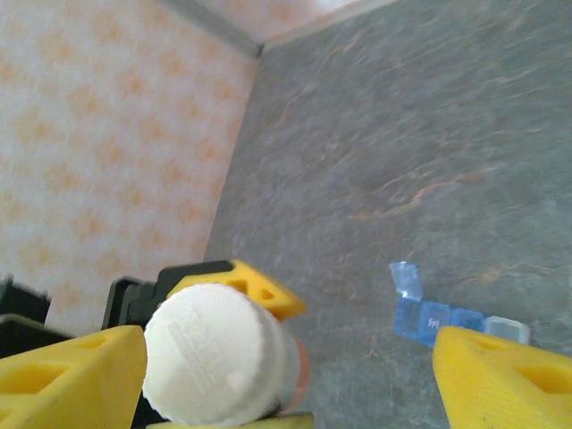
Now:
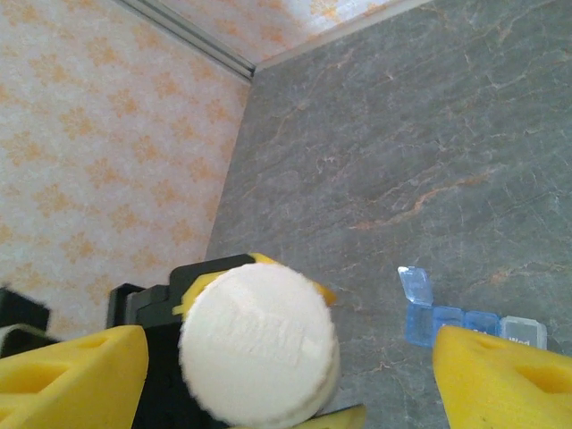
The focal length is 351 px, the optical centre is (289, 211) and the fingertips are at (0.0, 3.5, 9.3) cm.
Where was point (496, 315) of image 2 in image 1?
[482, 314]
